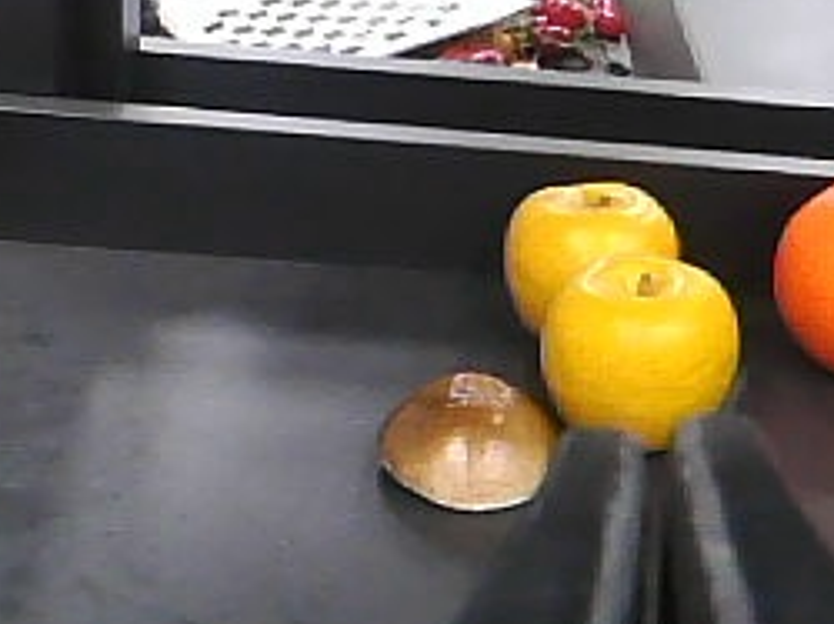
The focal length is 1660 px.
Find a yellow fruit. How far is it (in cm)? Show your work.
Location: (638, 345)
Edge pixels: (545, 319), (734, 374)
Size in pixels = √((734 − 545)² + (374 − 319)²) = 197 px
Physical size ≈ 7.8 cm
Distance = focal length × physical size ÷ size in pixels = 1660 × 7.8 ÷ 197 = 65.7 cm
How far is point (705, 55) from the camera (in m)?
1.190
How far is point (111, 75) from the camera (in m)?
0.844
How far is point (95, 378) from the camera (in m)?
0.673
